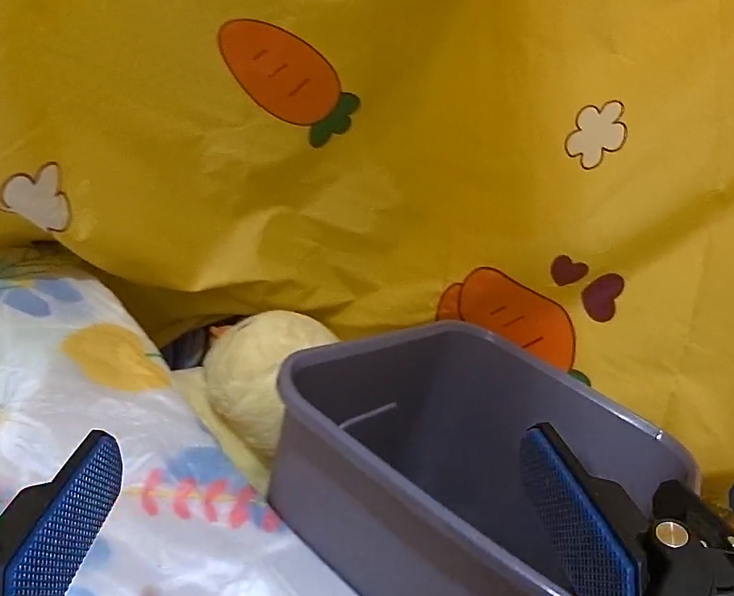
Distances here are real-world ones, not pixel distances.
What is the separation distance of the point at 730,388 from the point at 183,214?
53.6 centimetres

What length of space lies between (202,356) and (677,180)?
514 mm

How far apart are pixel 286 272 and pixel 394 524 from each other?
0.37 meters

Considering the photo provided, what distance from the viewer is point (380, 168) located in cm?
52.8

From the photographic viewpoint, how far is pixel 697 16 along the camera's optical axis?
311mm

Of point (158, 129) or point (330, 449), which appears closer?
point (330, 449)

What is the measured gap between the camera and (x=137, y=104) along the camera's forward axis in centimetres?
35.1

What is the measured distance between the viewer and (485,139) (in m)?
0.48

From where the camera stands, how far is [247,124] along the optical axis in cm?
43.3

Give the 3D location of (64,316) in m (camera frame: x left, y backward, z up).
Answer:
(0.213, -0.302, -0.013)

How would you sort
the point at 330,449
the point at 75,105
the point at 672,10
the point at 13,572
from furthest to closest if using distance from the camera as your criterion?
the point at 672,10 > the point at 75,105 > the point at 330,449 > the point at 13,572

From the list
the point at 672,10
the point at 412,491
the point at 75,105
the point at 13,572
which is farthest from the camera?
the point at 672,10

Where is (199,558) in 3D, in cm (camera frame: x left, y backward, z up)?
(7.8, -20.3, -12.6)

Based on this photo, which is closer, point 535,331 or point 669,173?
point 669,173

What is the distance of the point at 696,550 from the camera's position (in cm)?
6.2

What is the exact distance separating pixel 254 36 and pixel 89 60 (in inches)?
6.04

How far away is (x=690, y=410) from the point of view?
38.8 cm

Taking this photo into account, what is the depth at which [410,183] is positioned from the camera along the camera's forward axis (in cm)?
53.2

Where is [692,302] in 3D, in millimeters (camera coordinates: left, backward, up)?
(-300, -379, -4)

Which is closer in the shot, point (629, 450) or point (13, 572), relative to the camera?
point (13, 572)

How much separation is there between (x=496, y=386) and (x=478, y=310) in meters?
0.12

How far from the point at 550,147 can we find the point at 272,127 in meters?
0.27

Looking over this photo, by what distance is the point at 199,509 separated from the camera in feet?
0.75
